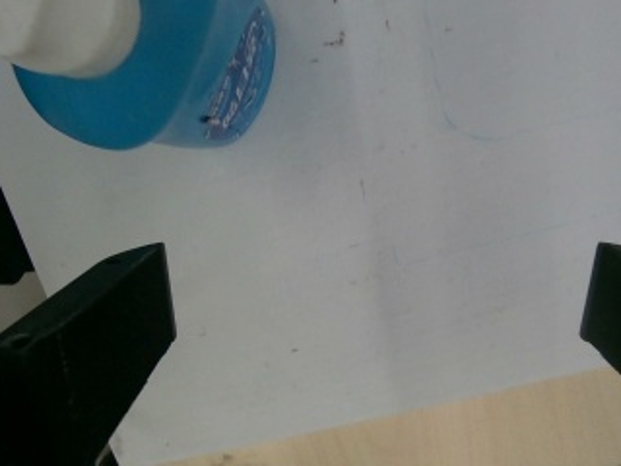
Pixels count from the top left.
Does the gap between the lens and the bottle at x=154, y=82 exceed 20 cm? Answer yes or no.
No.
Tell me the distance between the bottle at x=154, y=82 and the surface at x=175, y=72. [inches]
0.3 in
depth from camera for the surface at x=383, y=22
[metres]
It's roughly 0.263 m from the lens.
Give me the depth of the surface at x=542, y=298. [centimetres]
Roughly 30.4 cm from the viewpoint.
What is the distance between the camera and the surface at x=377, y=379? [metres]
The surface at x=377, y=379 sits about 0.323 m away.
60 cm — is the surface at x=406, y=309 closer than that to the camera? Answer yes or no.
Yes.
